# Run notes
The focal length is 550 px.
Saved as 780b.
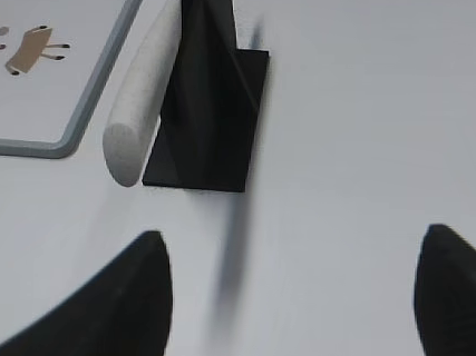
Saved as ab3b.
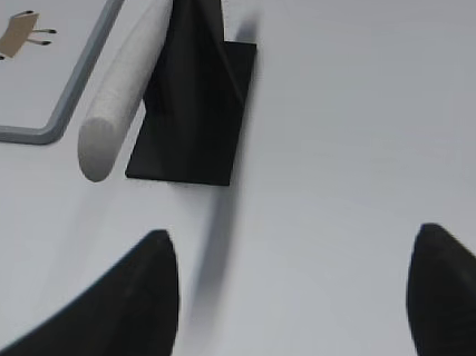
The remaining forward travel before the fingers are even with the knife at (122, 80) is 16.7 cm.
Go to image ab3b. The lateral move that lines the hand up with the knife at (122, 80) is 8.3 cm to the left.
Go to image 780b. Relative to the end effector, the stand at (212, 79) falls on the left.
